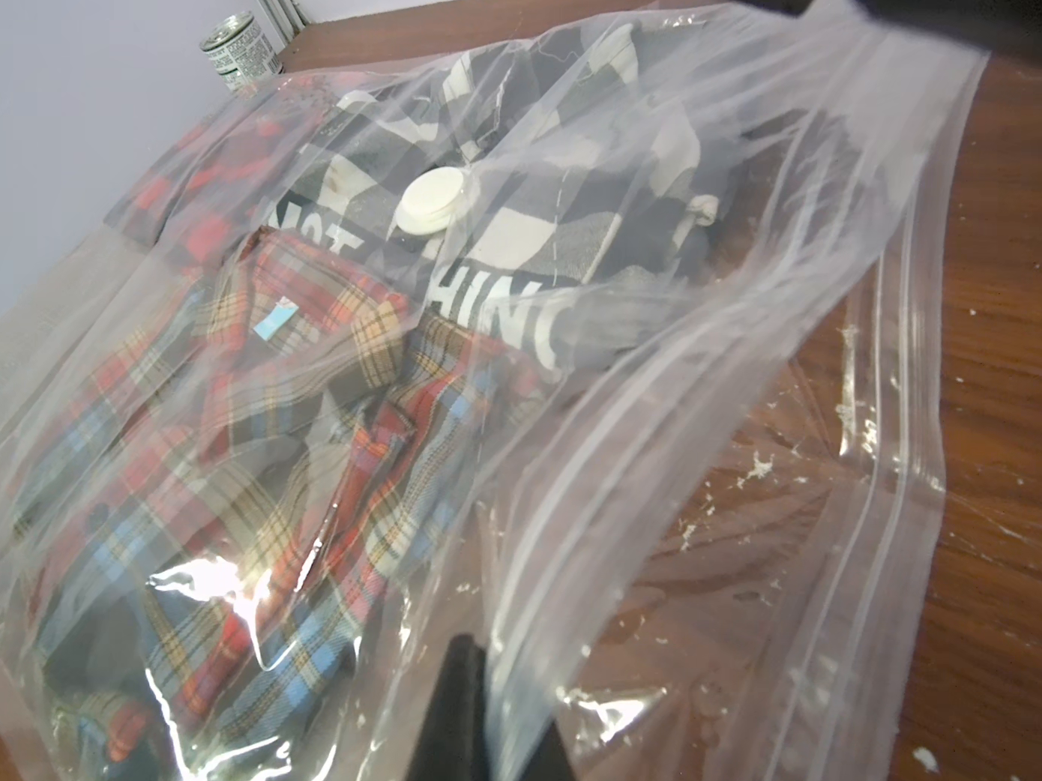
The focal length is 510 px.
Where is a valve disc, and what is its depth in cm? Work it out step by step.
Position in the image: (432, 204)
Opposite edges: (399, 230), (470, 172)
Apparent span = sqrt((470 - 399)^2 + (230 - 172)^2) = 92 px
Real span: about 5.2 cm
Depth = focal length * real span / apparent span = 510 * 5.2 / 92 = 28.8 cm
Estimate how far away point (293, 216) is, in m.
0.36
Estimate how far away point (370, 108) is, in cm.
41.8
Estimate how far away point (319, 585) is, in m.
0.21
